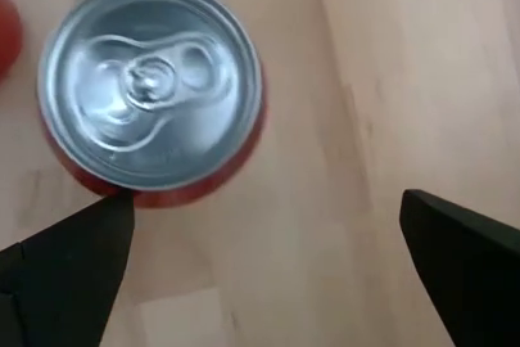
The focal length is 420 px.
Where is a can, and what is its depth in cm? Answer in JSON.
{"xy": [152, 84], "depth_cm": 10.6}
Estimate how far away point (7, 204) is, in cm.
20.8
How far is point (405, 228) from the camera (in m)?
0.106
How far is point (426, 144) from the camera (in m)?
0.241
